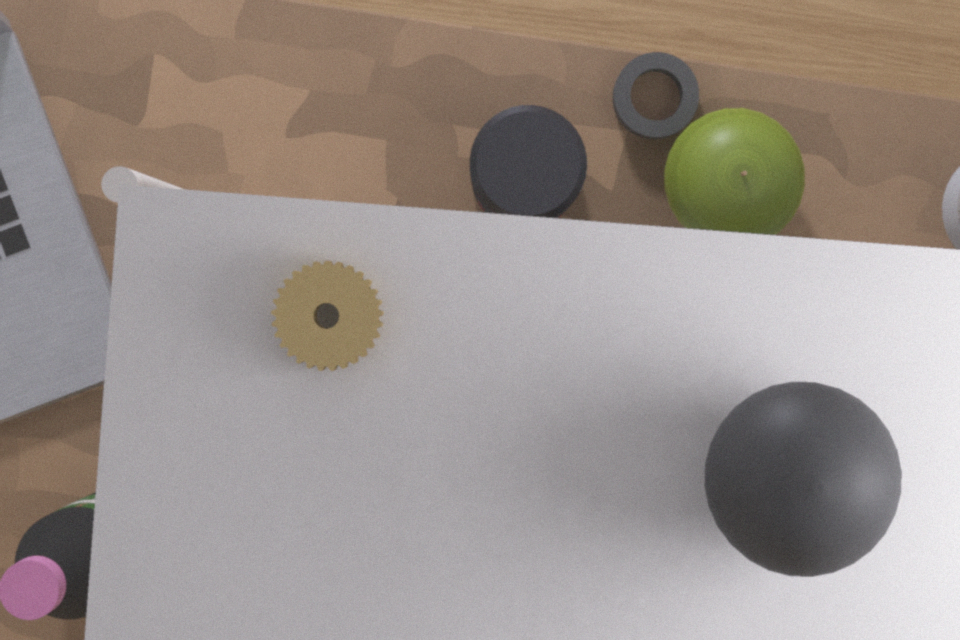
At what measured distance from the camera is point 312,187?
121.4 centimetres

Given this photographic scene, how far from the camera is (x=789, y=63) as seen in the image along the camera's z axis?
2.13 m

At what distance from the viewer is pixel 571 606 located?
70.4 cm

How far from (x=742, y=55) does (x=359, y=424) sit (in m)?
1.50

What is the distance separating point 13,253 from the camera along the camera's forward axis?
47.31 inches

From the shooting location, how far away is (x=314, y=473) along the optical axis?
0.70 meters

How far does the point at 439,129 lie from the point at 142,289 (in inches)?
20.82

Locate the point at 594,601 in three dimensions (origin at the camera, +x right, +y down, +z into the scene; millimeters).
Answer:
(41, 101, 704)

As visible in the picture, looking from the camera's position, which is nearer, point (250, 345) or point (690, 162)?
point (250, 345)

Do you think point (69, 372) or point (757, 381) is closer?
point (757, 381)

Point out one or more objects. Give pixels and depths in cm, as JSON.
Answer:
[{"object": "gear", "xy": [305, 308], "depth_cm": 69.0}]

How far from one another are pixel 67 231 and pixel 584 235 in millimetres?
578

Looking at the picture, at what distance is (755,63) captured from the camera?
2.13 meters

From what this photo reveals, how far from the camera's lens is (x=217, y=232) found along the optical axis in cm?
70.4

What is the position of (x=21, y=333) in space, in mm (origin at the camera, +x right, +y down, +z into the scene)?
(-282, 8, 1203)

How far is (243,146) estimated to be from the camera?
1.21 m

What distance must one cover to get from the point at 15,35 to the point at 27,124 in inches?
2.22
